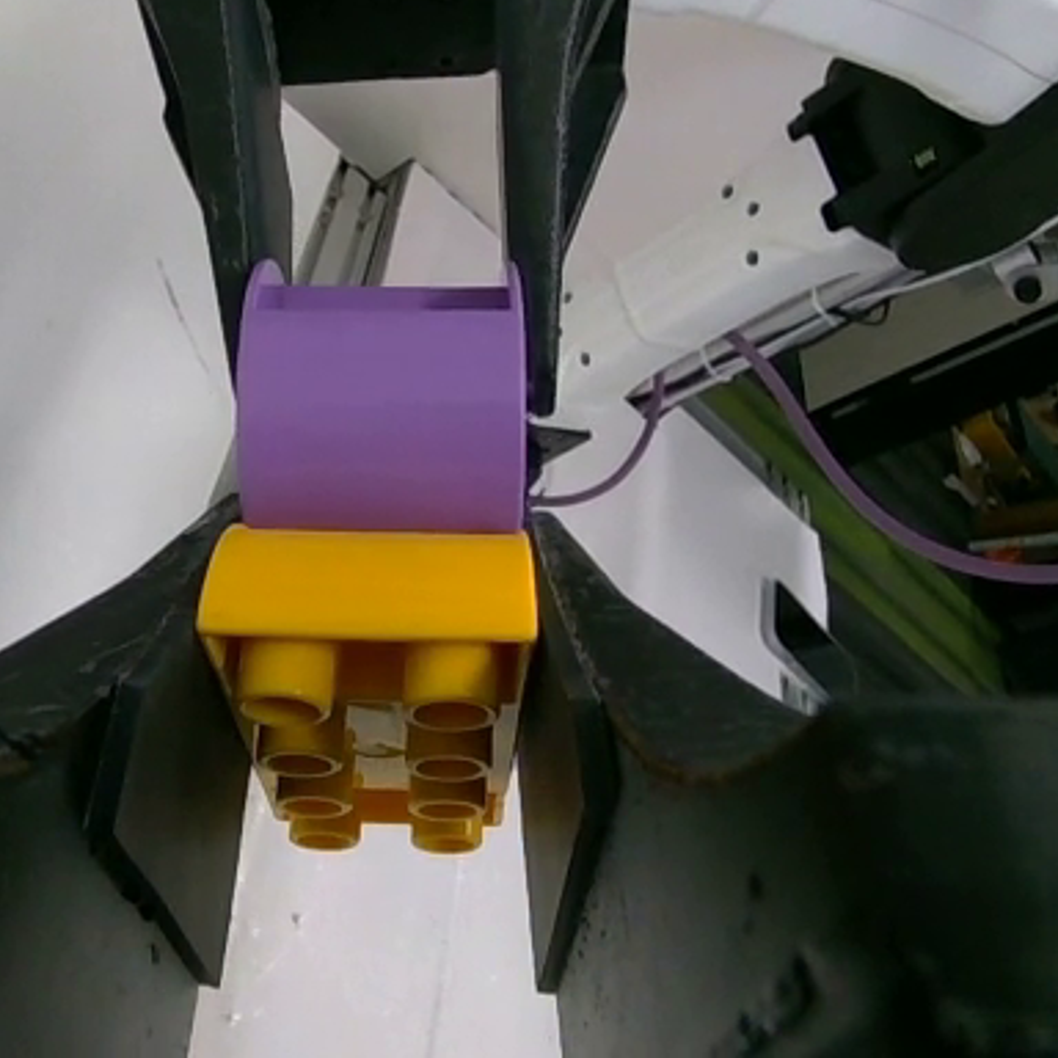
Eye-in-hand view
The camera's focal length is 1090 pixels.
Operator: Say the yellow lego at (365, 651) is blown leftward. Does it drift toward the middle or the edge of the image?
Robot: the edge
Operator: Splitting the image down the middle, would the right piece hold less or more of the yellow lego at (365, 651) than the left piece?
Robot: less
